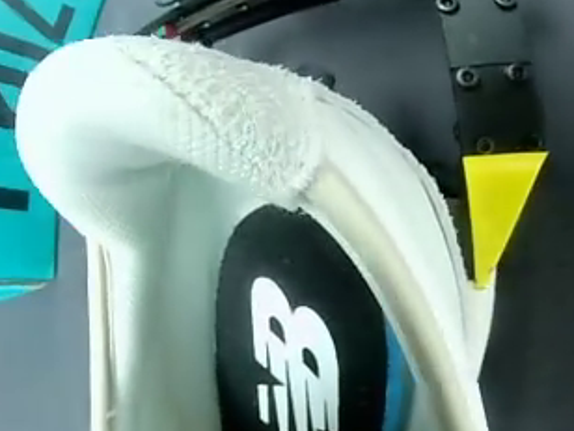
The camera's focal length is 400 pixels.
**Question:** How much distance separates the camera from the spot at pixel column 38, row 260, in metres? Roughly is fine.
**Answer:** About 0.24 metres from the camera.

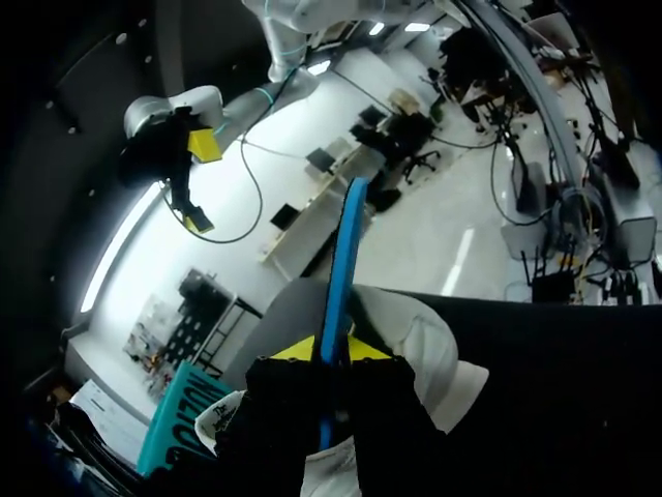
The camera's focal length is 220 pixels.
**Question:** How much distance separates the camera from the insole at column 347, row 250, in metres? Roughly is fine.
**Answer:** About 0.09 metres from the camera.

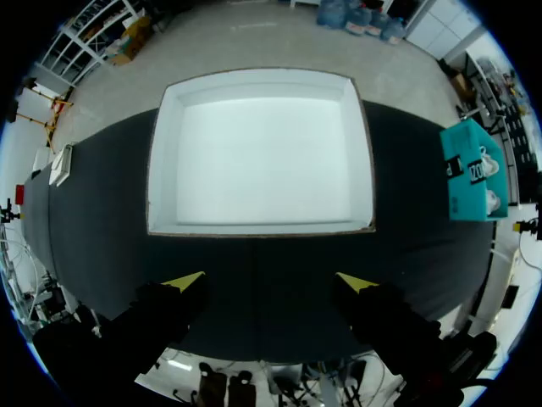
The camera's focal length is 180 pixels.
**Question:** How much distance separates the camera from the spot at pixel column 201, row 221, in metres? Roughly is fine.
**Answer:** About 0.35 metres from the camera.

